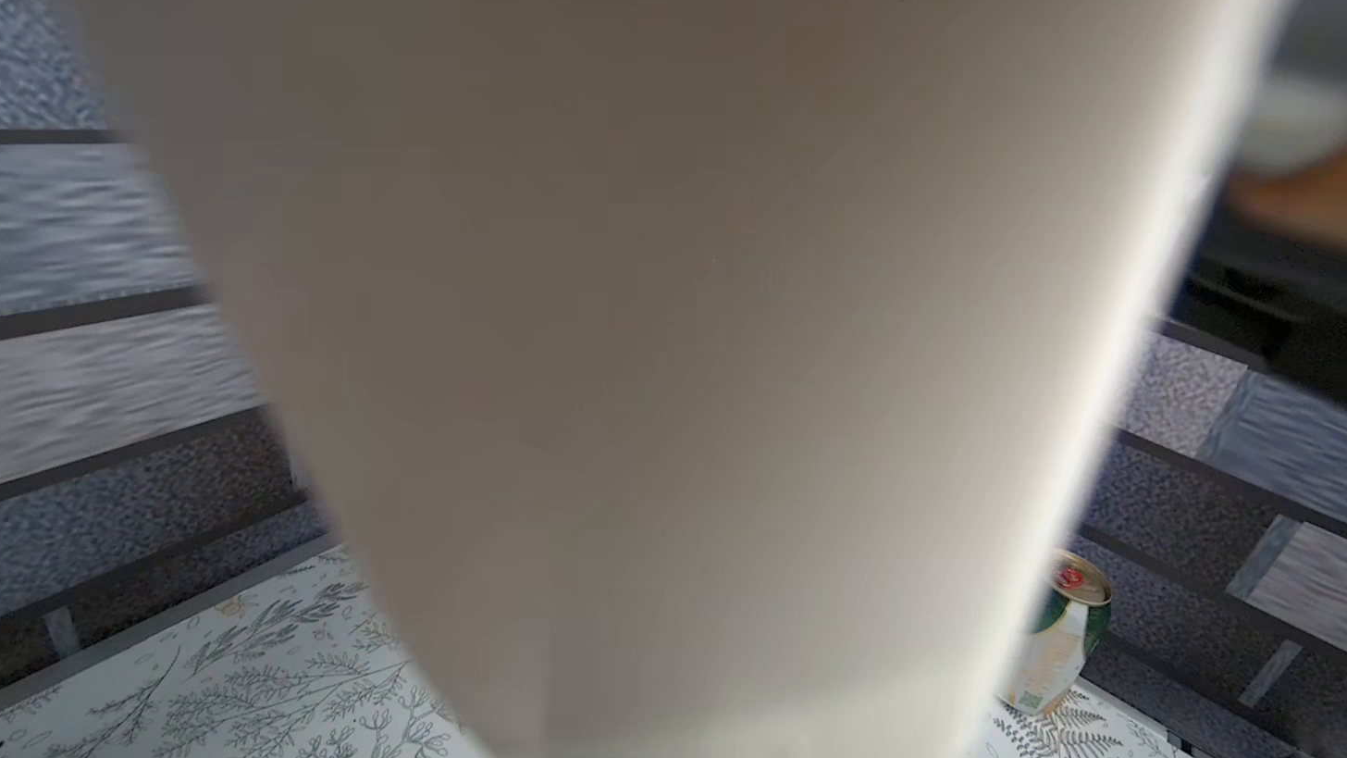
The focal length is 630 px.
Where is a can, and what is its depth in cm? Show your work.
Position in the image: (1069, 626)
Edges: (1035, 713), (1092, 564)
Apparent size = √((1092 − 1035)² + (713 − 564)²) = 160 px
Actual size ≈ 11.8 cm
Depth = focal length × actual size / apparent size = 630 × 11.8 / 160 = 46.5 cm
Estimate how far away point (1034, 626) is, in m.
0.469
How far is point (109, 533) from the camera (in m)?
0.412
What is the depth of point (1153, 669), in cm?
57.1
